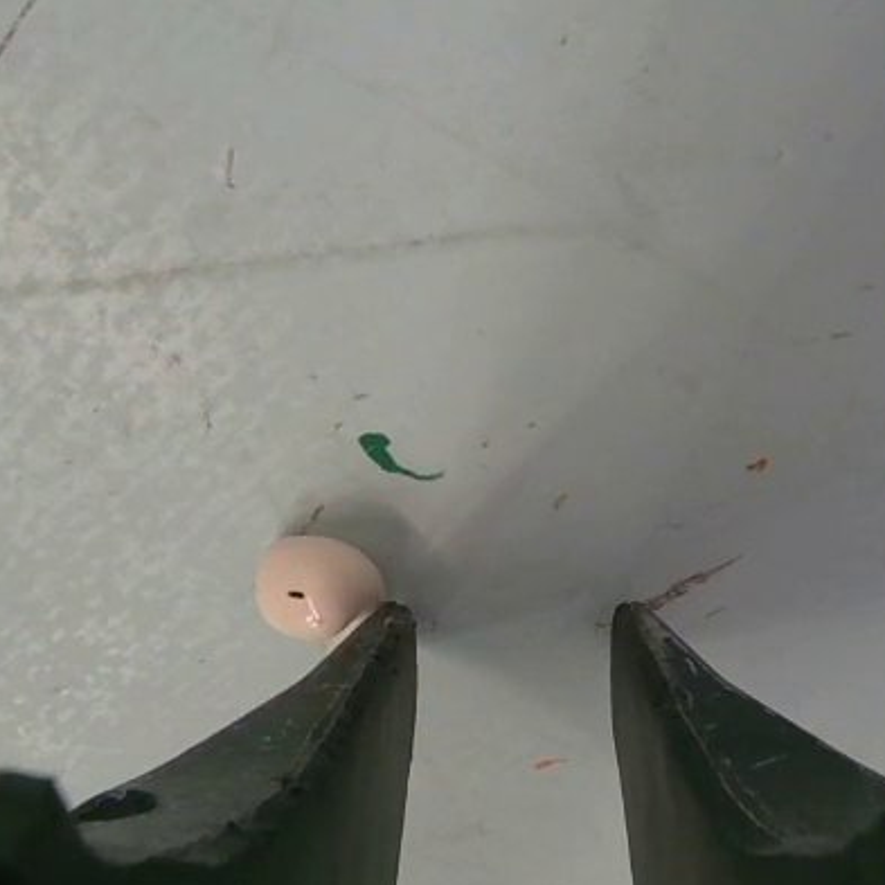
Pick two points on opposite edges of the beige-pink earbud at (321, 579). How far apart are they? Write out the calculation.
Physical size ~ 1.7 cm
Edges: (274, 627), (353, 548)
Size in the image = sqrt((353 - 274)**2 + (627 - 548)**2) = 112 px
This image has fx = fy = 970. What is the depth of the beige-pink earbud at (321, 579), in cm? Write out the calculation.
Distance from the camera = focal length * physical size / size in the image = 970 * 1.7 / 112 = 14.7 cm
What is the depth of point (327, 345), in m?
0.130
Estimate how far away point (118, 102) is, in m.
0.115
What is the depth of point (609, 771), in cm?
16.8
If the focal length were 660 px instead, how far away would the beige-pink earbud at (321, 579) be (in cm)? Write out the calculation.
Distance from the camera = focal length * physical size / size in the image = 660 * 1.7 / 112 = 10.0 cm
